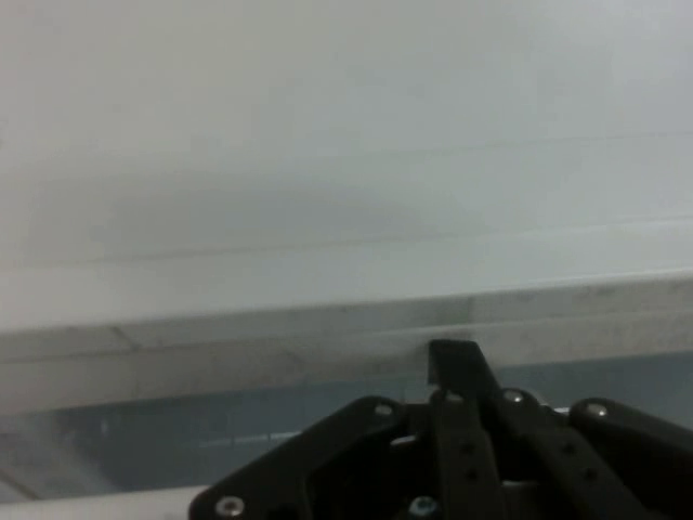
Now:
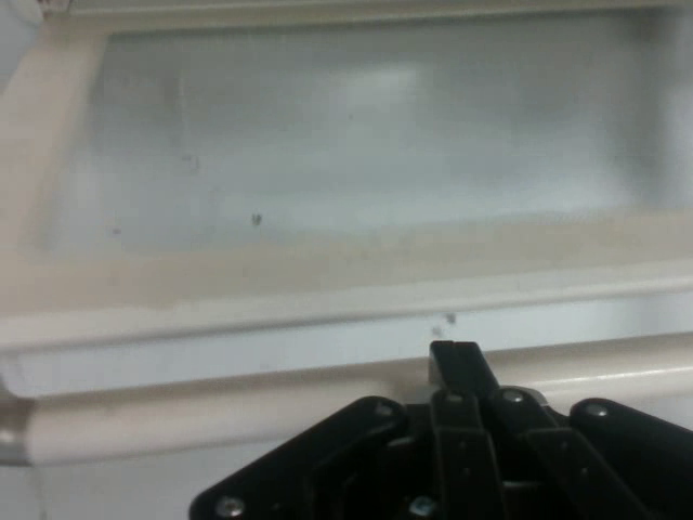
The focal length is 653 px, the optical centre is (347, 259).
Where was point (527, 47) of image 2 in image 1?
out of view
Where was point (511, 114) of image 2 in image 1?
out of view
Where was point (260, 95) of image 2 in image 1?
out of view
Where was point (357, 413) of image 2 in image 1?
on the gripper
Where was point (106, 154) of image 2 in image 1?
out of view
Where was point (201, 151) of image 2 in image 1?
out of view
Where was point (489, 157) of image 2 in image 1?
out of view
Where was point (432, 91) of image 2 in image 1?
out of view
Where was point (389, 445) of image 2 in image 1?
moved
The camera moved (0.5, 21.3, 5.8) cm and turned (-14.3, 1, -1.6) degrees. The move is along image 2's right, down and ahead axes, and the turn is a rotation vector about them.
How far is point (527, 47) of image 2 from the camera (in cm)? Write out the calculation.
Match in image 1: out of view, so can't triangulate
Estimated depth ≈ 40.0 cm
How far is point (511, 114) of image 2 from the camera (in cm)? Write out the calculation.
Match in image 1: out of view, so can't triangulate
Estimated depth ≈ 38.4 cm
